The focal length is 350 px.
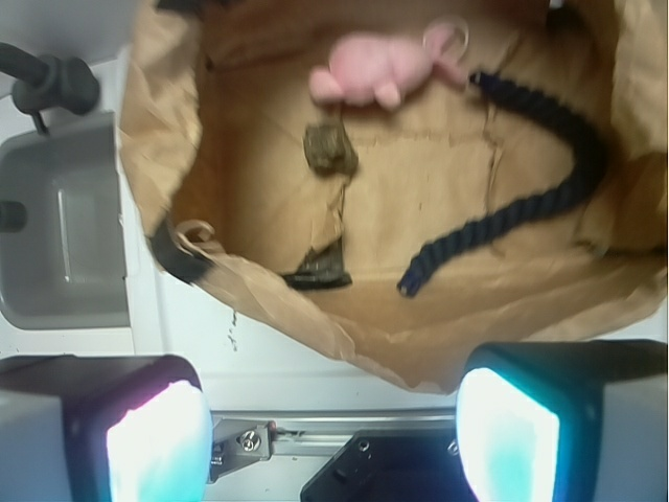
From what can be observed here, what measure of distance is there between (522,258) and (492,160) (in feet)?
0.223

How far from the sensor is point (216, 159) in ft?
0.822

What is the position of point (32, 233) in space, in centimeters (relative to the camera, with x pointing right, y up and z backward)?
(-30.5, 2.4, -34.7)

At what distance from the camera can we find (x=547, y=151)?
0.218 metres

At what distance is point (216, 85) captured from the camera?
24.6 cm

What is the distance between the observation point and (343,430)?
0.245m

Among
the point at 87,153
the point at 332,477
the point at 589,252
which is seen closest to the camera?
the point at 589,252

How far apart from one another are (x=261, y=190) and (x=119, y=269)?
0.209 m

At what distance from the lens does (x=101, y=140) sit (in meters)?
0.306

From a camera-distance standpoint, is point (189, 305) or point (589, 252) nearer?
point (589, 252)

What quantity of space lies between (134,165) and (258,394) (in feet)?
0.603

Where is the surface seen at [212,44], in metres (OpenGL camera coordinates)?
(-0.068, 0.137, -0.217)

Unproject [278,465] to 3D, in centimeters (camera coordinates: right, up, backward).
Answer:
(-3.3, -17.6, -28.2)

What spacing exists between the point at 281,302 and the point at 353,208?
133mm

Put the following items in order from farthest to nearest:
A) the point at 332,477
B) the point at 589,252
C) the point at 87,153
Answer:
the point at 87,153
the point at 332,477
the point at 589,252

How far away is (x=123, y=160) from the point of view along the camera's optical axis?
0.517ft

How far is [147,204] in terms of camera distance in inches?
5.41

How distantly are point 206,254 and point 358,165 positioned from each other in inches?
5.92

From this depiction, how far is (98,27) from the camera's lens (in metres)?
0.246

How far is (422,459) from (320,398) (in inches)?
3.13

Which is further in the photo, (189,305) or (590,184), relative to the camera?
(189,305)

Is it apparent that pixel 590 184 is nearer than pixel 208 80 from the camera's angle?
Yes

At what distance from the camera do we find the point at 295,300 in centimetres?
12.0
